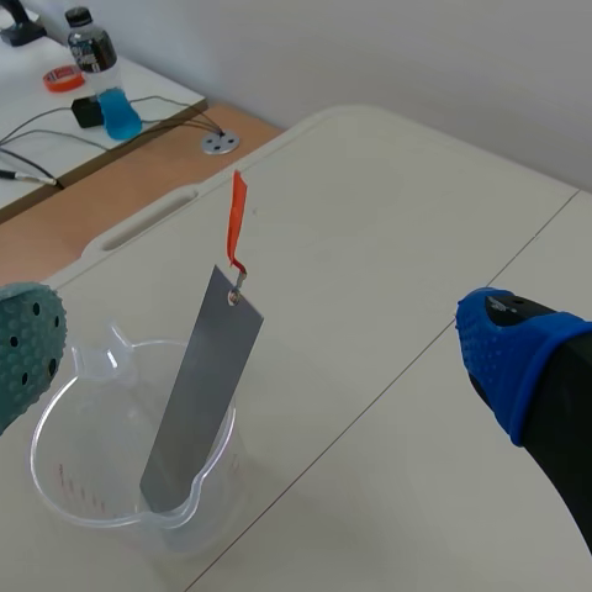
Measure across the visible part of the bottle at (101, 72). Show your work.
Physical size ≈ 5.9 cm
Edge pixels: (87, 79), (117, 66)
Size in the image = sqrt((117 - 87)^2 + (79 - 66)^2) = 33 px
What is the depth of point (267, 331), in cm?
35.2
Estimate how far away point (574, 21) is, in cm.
45.6
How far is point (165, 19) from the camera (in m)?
0.957
